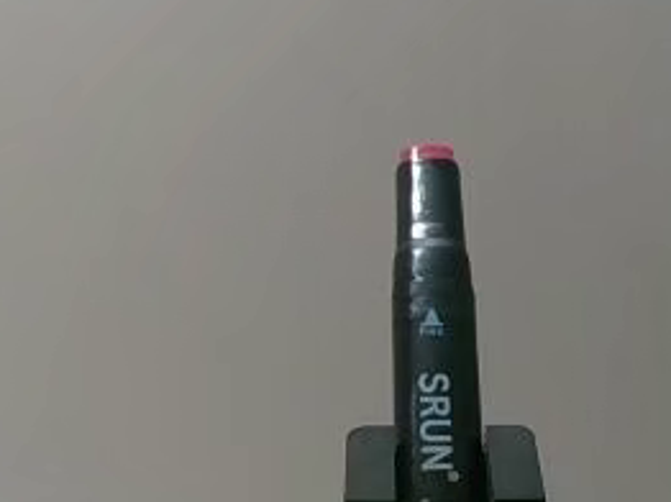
Question: Camera-to-spot at pixel (306, 429) range (mm)? Return JSON.
Answer: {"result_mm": 393}

Question: Could you estimate how far the spot at pixel (638, 388) is from the camera (mm)? Return JSON.
Answer: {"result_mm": 326}

Question: Which is the more faraway one, the spot at pixel (633, 106) or the spot at pixel (93, 37)? Return JSON.
Answer: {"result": "spot at pixel (93, 37)"}

Question: What distance separates the spot at pixel (201, 198) from the spot at pixel (234, 283) (mm)? Return JSON.
Answer: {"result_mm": 38}

Question: Between the spot at pixel (638, 388) and the spot at pixel (93, 37), what's the distance (mm)? Return JSON.
Answer: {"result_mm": 271}

